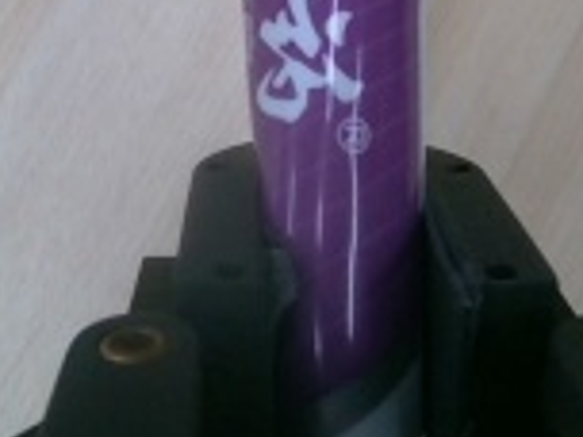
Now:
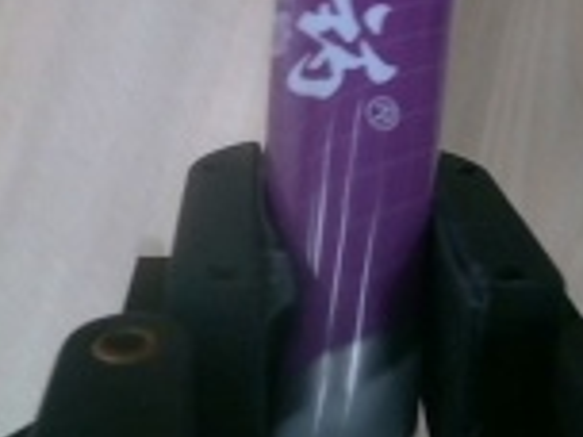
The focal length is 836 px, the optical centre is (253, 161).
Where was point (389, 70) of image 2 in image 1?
moved
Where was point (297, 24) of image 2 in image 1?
moved
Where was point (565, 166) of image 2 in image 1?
out of view
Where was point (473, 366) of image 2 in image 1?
on the gripper
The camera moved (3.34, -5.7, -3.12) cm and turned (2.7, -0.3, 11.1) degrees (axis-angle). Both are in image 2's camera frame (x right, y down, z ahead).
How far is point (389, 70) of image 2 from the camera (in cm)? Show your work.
Match in image 1: it moved, so can't triangulate
Depth by eye ≈ 8.2 cm
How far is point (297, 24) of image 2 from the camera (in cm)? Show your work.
Match in image 1: it moved, so can't triangulate
Depth by eye ≈ 8.4 cm
